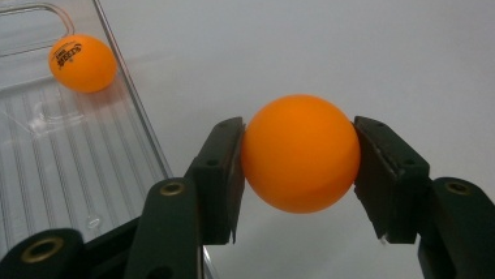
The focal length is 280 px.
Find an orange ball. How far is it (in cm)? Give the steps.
Location: (81, 60)
Endpoints: (70, 88), (95, 38)
Size in pixels = sqrt((95 - 70)**2 + (88 - 38)**2) = 56 px
Actual size ~ 3.8 cm
Depth = focal length * actual size / size in pixels = 280 * 3.8 / 56 = 19.0 cm
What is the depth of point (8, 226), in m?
0.163
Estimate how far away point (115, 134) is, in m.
0.201
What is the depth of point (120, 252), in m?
0.064
